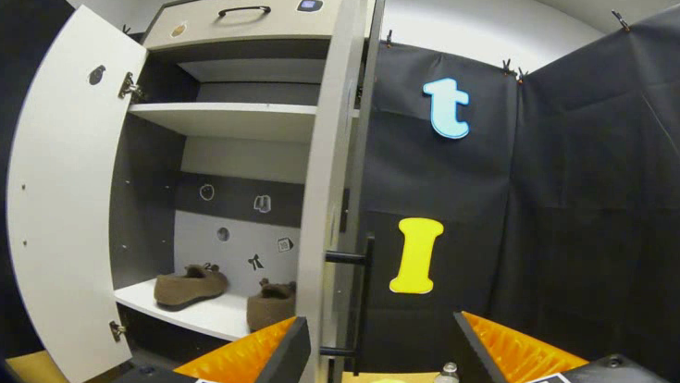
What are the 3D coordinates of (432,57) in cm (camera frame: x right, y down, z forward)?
(36.9, -63.2, 106.1)

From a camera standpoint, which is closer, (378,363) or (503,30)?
(378,363)

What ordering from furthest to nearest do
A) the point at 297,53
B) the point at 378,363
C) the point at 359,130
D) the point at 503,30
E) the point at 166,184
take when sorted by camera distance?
the point at 503,30, the point at 378,363, the point at 166,184, the point at 297,53, the point at 359,130

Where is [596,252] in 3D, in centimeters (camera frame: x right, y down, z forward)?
(73.5, 21.0, 60.0)

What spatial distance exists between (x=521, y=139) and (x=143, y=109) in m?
1.259

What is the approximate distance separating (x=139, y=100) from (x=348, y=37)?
575 millimetres

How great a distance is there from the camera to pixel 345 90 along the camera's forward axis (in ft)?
0.658

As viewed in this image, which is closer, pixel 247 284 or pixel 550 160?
pixel 247 284

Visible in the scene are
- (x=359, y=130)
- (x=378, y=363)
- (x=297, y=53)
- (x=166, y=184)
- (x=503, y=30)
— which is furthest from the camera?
(x=503, y=30)

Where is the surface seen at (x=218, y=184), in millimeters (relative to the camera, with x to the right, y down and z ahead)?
(-330, -20, 754)

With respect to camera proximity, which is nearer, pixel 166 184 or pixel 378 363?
pixel 166 184

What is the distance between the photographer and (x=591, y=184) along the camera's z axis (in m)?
0.661

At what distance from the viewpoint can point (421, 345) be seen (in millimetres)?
990

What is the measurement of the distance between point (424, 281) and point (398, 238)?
0.708ft

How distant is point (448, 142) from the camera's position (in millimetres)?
1027

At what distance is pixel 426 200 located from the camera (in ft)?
3.330

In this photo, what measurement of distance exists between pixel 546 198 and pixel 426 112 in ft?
1.877

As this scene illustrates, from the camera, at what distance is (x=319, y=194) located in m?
0.182

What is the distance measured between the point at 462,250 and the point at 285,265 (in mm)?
659

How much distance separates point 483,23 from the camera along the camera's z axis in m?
1.168

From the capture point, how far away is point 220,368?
0.292ft

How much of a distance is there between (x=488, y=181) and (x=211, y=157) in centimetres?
96.5

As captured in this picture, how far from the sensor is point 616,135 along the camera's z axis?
0.571 m
